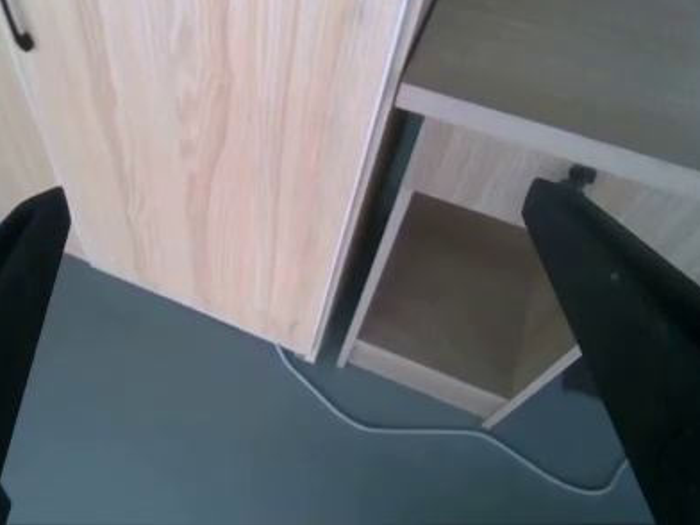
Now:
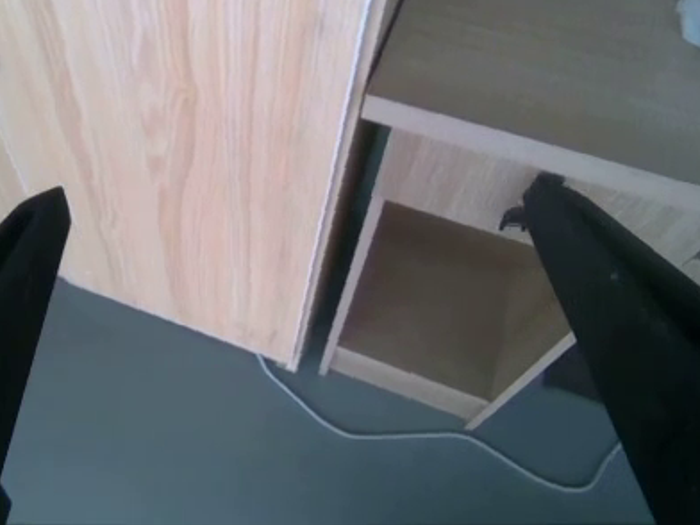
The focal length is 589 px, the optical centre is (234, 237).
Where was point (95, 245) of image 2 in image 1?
[122, 230]
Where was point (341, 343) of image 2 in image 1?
[361, 336]
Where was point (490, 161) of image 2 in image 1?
[522, 153]
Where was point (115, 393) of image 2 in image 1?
[134, 377]
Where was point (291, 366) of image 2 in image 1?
[310, 358]
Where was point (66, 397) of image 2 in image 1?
[87, 379]
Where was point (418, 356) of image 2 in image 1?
[437, 351]
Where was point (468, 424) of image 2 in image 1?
[485, 422]
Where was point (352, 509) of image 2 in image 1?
[366, 501]
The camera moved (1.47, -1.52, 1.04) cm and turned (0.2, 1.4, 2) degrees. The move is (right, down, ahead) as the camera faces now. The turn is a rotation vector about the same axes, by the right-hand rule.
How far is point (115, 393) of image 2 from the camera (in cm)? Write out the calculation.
Same point in image 1: (134, 377)
Lens distortion: small
Without the rotation = (134, 377) rotated by (-0.2, -1.4, -2) degrees = (124, 383)
Parallax in y = 383 - 393 = -10 px
Pixels from centre = 383 - 237 = 146 px
Depth = (focal length * move down - pixels from centre * move ahead) / parallax = (589 * (-1.52) - 146 * 1.04) / (-10) = (-895.28 - 151.84) / (-10) = -1047.12 / (-10) = 104.7 cm
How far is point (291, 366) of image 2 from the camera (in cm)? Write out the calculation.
Same point in image 1: (310, 358)
Lens distortion: small
Without the rotation = (310, 358) rotated by (-0.2, -1.4, -2) degrees = (300, 357)
Parallax in x = 300 - 291 = 9 px, too small to triangulate
Depth ~ 101.1 cm
